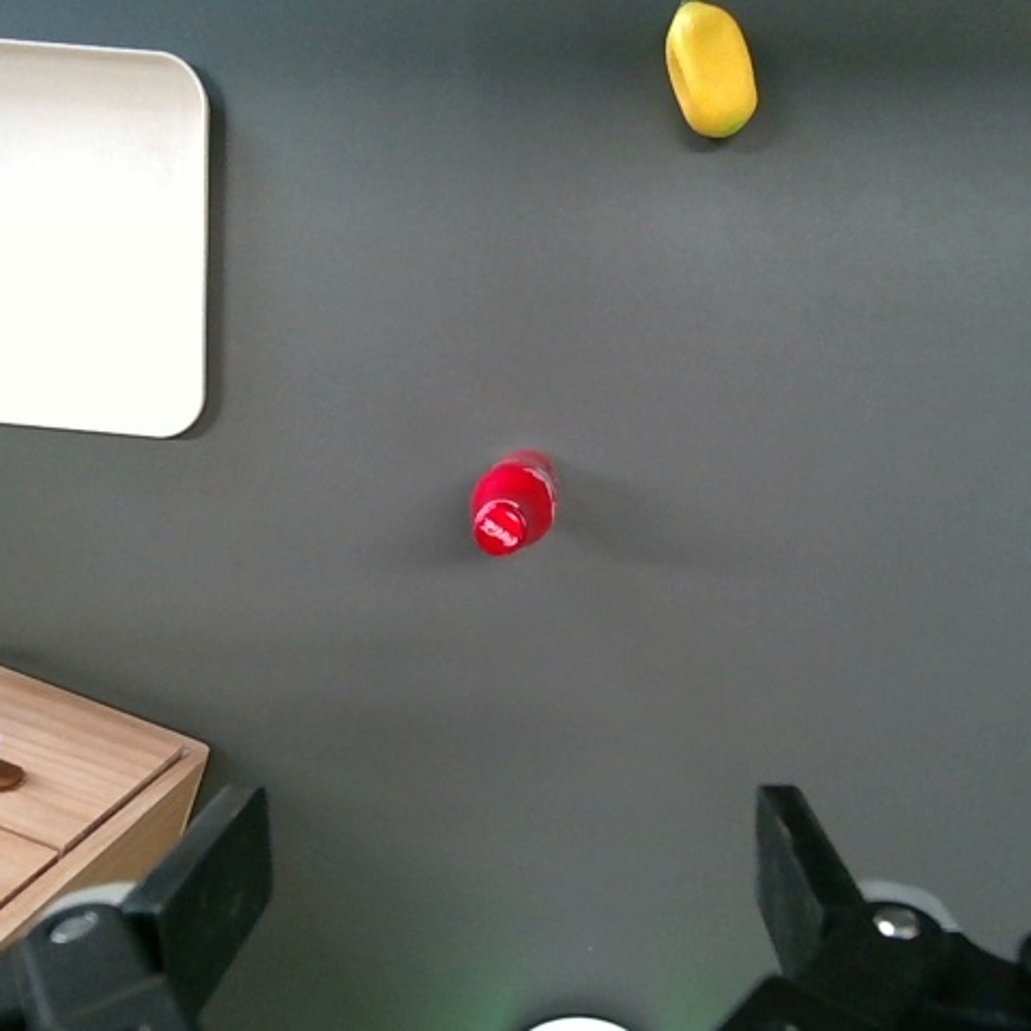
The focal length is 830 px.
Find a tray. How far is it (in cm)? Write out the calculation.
Location: (33, 172)
Opposite edges: (29, 425), (33, 44)
Apparent size = √((33 - 29)² + (425 - 44)²) = 381 px
Physical size ≈ 26.7 cm
Depth = focal length · physical size / apparent size = 830 · 26.7 / 381 = 58.2 cm
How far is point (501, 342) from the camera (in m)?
0.597
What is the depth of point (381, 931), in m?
0.678
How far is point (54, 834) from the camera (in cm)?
50.1
